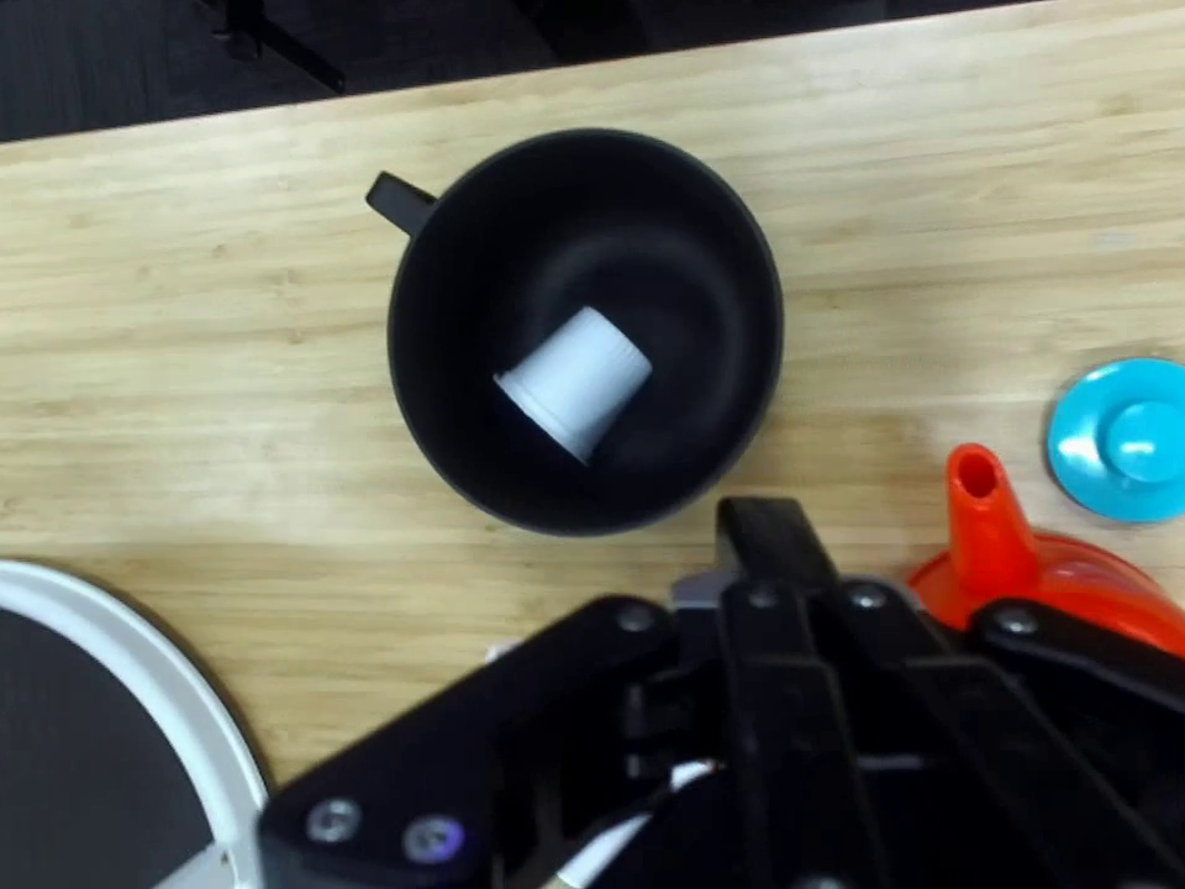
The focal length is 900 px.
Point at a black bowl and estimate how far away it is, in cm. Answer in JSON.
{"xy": [665, 247], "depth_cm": 35.5}
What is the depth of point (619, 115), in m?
0.364
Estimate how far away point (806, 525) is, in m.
0.156
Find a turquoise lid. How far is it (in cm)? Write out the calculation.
Position in the image: (1142, 440)
Edges: (1139, 359), (1139, 522)
Size in pixels = 522 - 359 = 163 px
Actual size ≈ 5.7 cm
Depth = focal length · actual size / size in pixels = 900 · 5.7 / 163 = 31.5 cm
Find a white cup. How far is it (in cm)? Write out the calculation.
Position in the image: (579, 380)
Edges: (537, 424), (621, 331)
Size in pixels = √((621 - 537)² + (424 - 331)²) = 125 px
Actual size ≈ 4.7 cm
Depth = focal length · actual size / size in pixels = 900 · 4.7 / 125 = 33.8 cm
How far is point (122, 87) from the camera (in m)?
1.442
